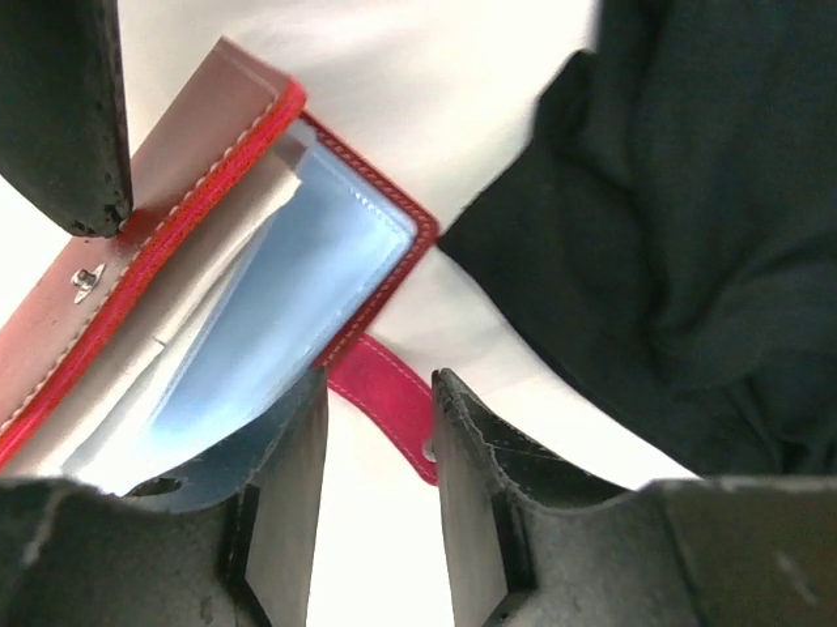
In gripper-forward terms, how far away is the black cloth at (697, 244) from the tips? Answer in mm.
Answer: 37 millimetres
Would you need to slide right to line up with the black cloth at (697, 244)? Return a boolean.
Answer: True
